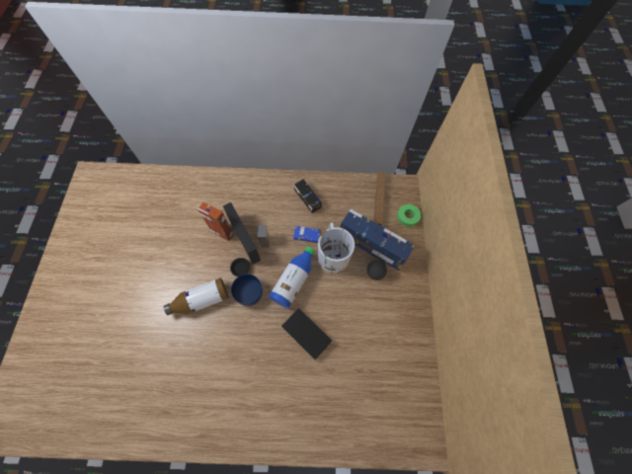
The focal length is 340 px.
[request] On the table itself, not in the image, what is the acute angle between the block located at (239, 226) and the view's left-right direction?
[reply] 60°
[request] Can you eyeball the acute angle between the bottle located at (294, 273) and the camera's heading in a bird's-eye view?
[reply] 26°
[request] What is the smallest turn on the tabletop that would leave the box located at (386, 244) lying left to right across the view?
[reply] 33°
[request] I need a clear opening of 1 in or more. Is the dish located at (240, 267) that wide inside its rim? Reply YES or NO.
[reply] YES
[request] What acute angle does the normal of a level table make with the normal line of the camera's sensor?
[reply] 24°
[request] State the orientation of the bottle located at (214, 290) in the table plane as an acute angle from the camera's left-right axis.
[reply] 23°
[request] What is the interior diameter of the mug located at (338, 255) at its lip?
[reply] 3 in
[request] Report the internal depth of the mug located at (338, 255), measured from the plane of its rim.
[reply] 4 in
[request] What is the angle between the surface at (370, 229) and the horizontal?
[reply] 0°
